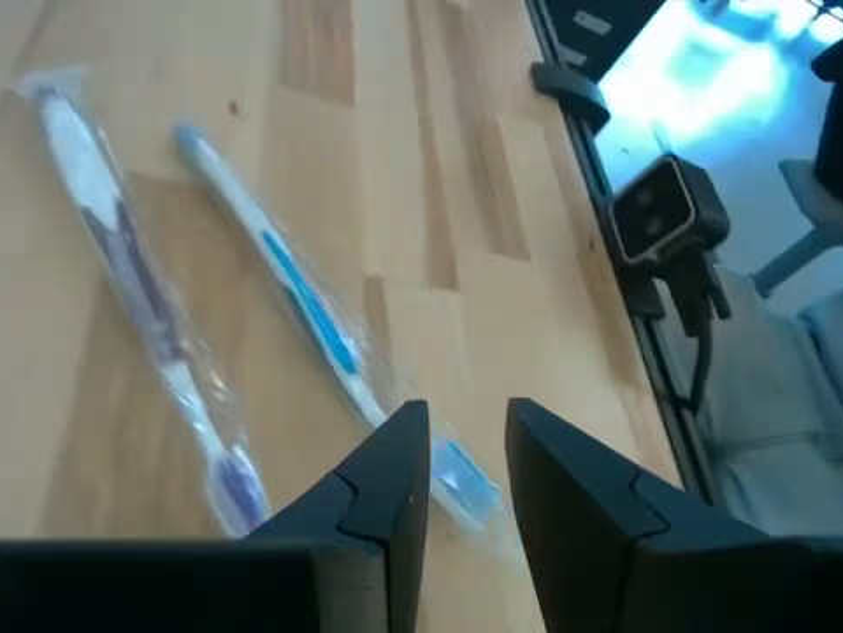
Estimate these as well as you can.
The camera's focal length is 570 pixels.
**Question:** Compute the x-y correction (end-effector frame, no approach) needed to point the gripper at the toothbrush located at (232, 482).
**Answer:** Left 63 millimeters and down 42 millimeters

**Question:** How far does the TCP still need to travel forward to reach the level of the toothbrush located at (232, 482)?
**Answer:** 38 millimeters

